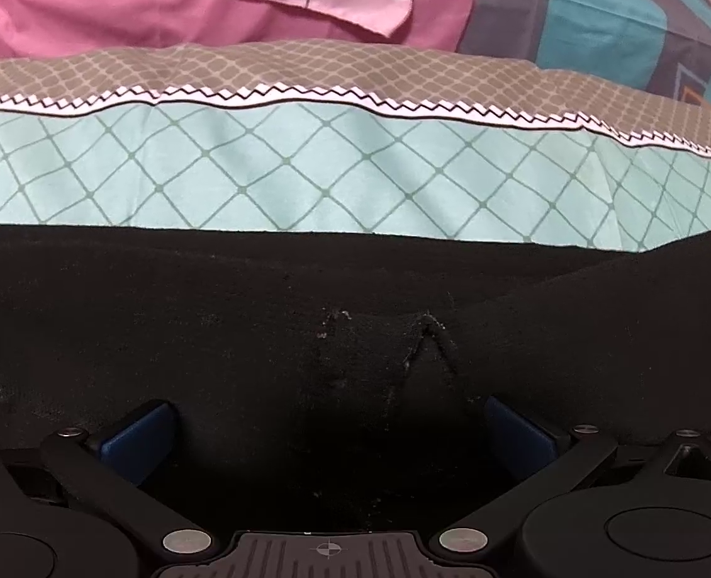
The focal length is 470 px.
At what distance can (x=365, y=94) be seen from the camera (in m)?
0.222

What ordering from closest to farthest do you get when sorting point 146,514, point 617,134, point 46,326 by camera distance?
point 146,514 < point 46,326 < point 617,134

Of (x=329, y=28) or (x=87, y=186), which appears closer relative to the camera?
(x=87, y=186)

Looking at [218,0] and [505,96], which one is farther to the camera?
[218,0]

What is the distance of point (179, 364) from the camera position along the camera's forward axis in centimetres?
13.8

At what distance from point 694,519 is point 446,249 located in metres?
0.135

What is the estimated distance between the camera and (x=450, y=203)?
0.197 meters

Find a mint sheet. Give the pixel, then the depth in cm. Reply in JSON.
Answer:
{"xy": [306, 165], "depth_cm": 19.5}

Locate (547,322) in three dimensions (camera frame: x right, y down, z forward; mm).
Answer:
(62, 11, 142)

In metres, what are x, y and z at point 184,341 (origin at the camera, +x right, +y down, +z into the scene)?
(-0.054, 0.017, 0.140)

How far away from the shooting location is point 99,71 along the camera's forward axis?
0.216 metres

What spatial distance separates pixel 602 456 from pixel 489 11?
680 millimetres

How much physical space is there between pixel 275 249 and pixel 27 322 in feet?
0.306

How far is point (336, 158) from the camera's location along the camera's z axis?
0.650 feet

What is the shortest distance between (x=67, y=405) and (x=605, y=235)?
0.752 feet

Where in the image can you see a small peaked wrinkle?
(425,341)

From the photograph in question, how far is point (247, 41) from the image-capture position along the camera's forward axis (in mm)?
590

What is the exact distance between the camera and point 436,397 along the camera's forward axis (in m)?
0.137

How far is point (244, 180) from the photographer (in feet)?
0.616
